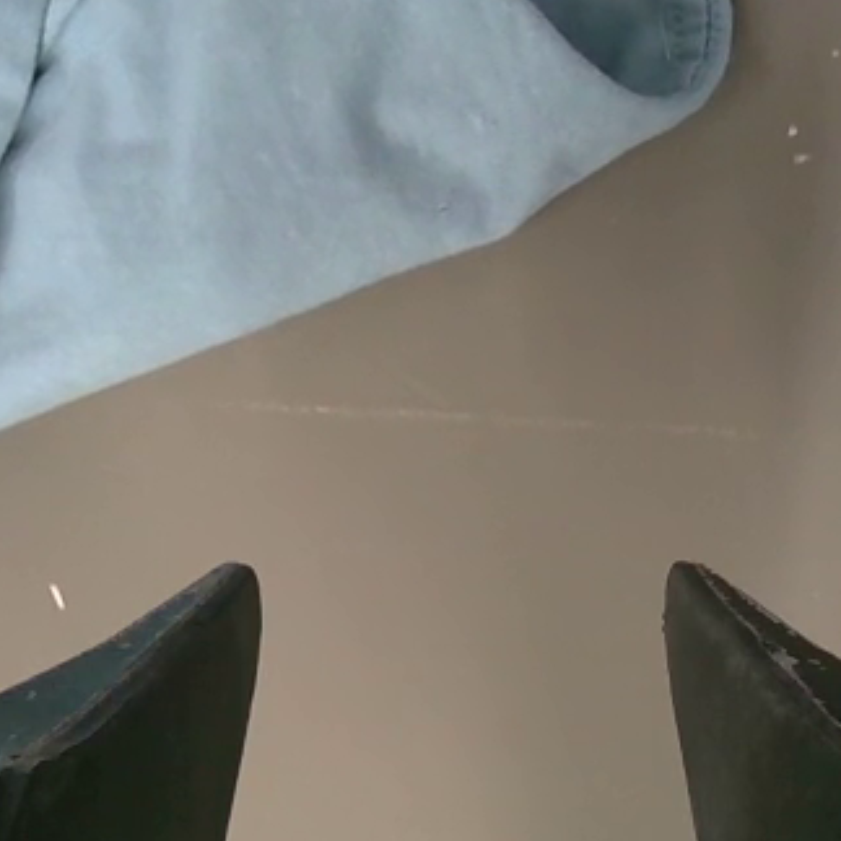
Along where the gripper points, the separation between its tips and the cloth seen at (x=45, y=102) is 12.2 cm.
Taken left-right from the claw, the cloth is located 9.4 cm to the left.
